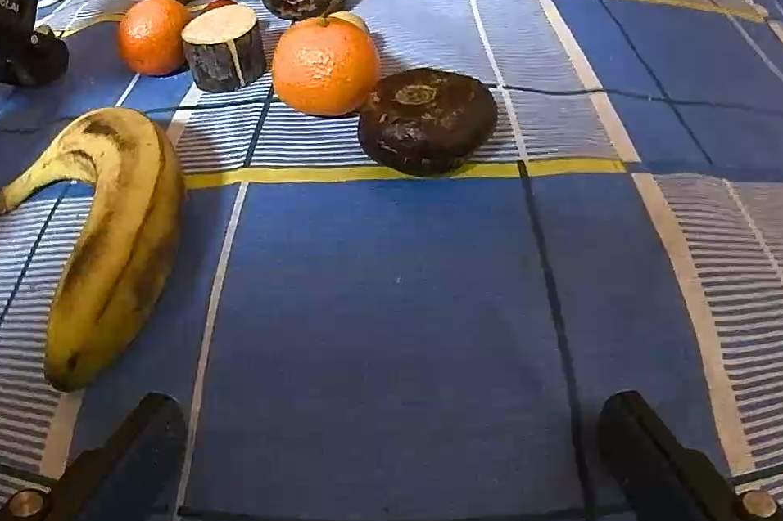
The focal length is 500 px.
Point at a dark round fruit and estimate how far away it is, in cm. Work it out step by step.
Position in the image: (425, 120)
Edge pixels: (361, 110), (489, 134)
Span in the image = √((489 − 361)² + (134 − 110)²) = 130 px
Physical span ≈ 4.1 cm
Depth = focal length × physical span / span in the image = 500 × 4.1 / 130 = 15.8 cm
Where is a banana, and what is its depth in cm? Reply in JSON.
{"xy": [115, 271], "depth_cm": 11.4}
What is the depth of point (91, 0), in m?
0.294
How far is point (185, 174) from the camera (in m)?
0.168
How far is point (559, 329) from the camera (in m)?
0.122
